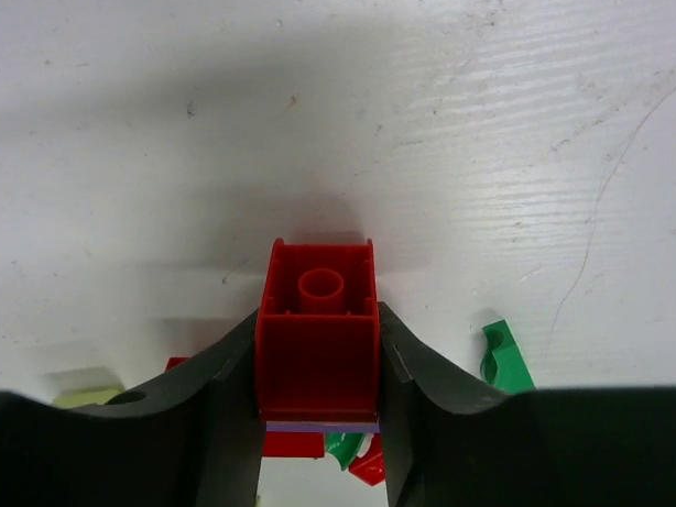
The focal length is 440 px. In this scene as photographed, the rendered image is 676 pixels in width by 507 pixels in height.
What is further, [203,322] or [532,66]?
[203,322]

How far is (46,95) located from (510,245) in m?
0.163

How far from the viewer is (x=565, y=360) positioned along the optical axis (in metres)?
0.184

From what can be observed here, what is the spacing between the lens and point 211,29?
12.6 cm

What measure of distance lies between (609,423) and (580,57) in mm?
129

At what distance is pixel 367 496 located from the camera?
235 millimetres

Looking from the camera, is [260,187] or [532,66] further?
[260,187]

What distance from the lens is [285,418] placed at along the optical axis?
117 millimetres

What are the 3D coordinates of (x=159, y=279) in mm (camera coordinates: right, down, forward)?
(-70, 10, 169)

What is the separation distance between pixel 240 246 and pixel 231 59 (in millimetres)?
64

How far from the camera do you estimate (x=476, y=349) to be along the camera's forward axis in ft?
0.598

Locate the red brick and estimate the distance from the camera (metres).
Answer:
[317,331], 0.116 metres

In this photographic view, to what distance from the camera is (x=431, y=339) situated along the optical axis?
18.0 centimetres

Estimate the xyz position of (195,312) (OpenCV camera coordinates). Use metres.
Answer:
(-0.058, 0.024, 0.176)

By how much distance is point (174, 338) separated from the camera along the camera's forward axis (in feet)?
0.600

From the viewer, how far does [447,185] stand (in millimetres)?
148

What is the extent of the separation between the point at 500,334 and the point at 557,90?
0.302 ft

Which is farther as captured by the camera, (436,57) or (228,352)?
(436,57)
